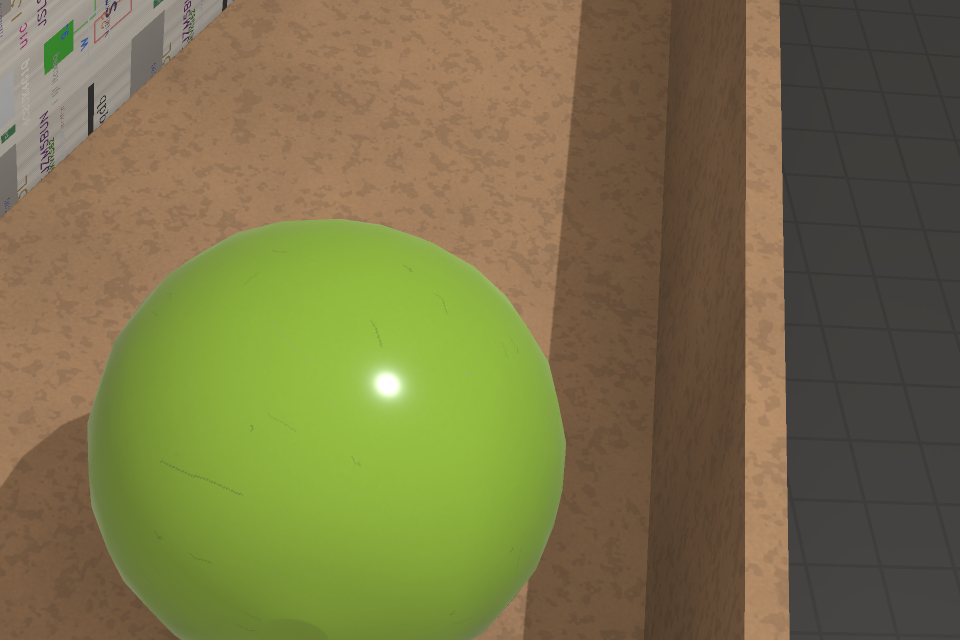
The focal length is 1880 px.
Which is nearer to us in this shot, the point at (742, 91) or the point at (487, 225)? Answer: The point at (742, 91)
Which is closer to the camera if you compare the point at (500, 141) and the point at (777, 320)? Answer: The point at (777, 320)
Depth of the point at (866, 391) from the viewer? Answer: Roughly 40.7 cm
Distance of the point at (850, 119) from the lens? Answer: Roughly 46.5 cm
